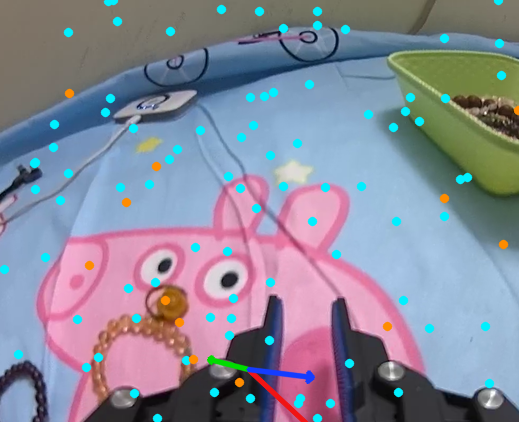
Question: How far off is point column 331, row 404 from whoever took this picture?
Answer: 11.4 centimeters

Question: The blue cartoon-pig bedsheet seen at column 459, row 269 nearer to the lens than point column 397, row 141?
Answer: yes

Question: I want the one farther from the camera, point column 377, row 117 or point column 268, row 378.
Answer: point column 377, row 117

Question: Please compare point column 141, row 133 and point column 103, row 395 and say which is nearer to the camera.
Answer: point column 103, row 395

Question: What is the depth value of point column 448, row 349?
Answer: 11.7 centimeters

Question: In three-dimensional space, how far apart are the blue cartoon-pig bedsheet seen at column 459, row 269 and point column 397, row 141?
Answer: 12.4 centimeters

